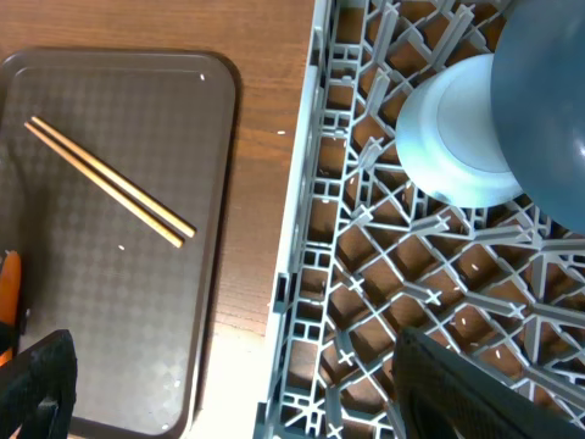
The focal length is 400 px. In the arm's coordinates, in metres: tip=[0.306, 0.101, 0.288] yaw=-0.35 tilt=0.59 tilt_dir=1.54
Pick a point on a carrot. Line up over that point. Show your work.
Carrot: pixel (5, 283)
Going straight down, the gripper lands at: (299, 292)
Offset right in the picture ≈ -0.312 m
Offset up in the picture ≈ 0.003 m
Picture right, in the arm's axes = (cos(yaw), sin(yaw)) = (cos(-0.35), sin(-0.35)) = (0.939, -0.343)
Picture up, in the arm's axes = (-sin(yaw), cos(yaw)) = (0.343, 0.939)
Move = offset right × picture right + offset up × picture up = -0.312 × (0.939, -0.343) + 0.003 × (0.343, 0.939) = (-0.292, 0.110) m
Target = tip + move = (0.306, 0.101) + (-0.292, 0.110) = (0.014, 0.211) m
Distance to move = √((-0.292)² + 0.110²) = 0.312 m
Lined up before moving (within 0.02 m)? 0.312 ≥ 0.02, so no
